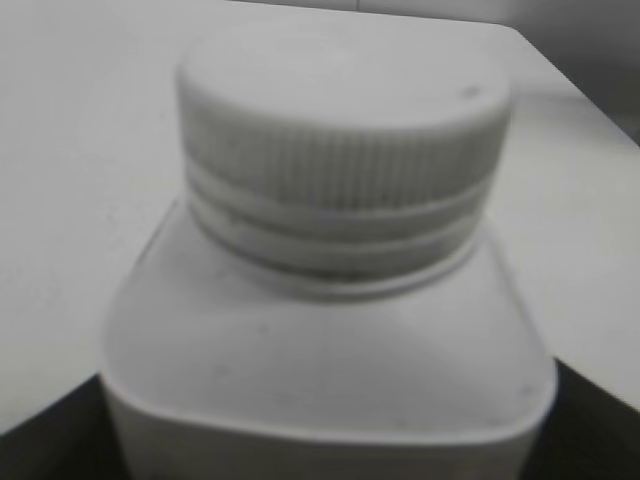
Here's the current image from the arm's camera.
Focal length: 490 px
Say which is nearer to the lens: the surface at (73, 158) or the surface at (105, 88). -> surface at (73, 158)
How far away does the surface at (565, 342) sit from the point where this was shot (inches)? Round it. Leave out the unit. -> 8
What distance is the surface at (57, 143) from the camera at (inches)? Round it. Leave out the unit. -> 11
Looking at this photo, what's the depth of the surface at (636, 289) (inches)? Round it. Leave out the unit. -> 9
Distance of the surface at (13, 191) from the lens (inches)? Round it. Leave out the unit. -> 10
